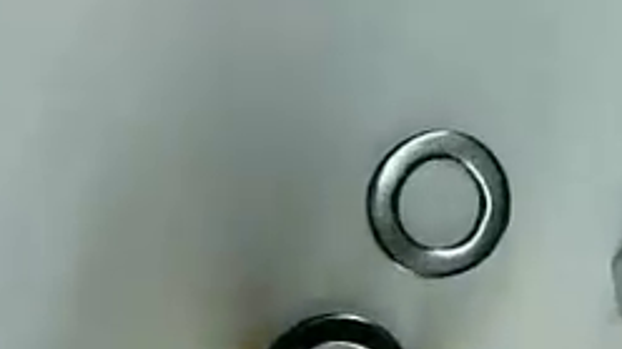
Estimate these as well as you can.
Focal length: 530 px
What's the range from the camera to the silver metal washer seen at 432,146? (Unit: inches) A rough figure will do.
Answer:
The silver metal washer seen at 432,146 sits about 5 in away.
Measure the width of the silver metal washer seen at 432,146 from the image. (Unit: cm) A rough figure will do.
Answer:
Around 4 cm, I'd say.
